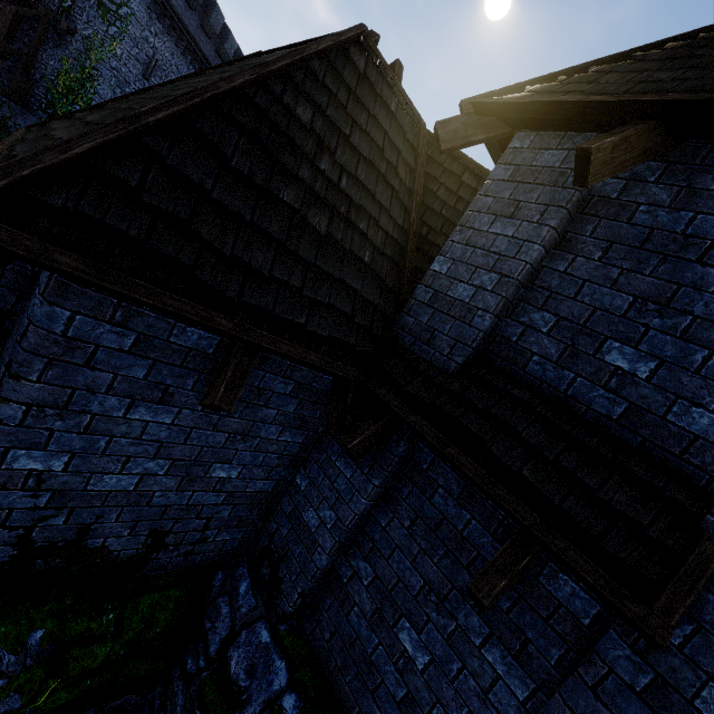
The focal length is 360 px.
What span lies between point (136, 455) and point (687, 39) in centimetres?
667

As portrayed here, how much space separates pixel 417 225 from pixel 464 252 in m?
1.13

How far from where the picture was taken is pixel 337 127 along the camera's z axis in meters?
3.57

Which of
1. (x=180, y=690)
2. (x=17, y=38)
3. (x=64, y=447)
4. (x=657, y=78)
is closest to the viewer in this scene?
(x=64, y=447)

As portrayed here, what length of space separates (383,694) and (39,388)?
375cm

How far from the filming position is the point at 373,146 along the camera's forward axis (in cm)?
401

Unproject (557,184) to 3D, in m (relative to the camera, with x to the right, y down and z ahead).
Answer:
(1.84, -1.58, 3.28)

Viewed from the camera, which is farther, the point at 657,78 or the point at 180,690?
the point at 180,690

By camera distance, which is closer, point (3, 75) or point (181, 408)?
point (181, 408)

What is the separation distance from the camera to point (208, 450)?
3.57 m

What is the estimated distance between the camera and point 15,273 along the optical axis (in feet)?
8.38

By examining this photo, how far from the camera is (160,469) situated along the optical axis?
335cm

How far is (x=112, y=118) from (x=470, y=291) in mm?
3367

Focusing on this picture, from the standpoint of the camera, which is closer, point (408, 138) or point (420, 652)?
point (420, 652)

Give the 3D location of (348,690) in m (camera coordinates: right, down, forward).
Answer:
(-0.08, 3.15, 3.38)

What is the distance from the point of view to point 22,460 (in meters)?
2.62

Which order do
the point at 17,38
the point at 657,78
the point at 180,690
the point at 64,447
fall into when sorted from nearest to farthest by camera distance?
the point at 64,447, the point at 657,78, the point at 180,690, the point at 17,38

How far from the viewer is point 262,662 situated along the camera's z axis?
140 inches

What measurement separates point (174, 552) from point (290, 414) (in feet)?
6.59

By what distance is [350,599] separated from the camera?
362 cm

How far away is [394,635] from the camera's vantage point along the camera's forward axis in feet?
10.7

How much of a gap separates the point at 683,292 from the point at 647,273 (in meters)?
0.28

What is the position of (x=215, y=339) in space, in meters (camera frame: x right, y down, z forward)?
(-1.21, -0.15, 3.05)
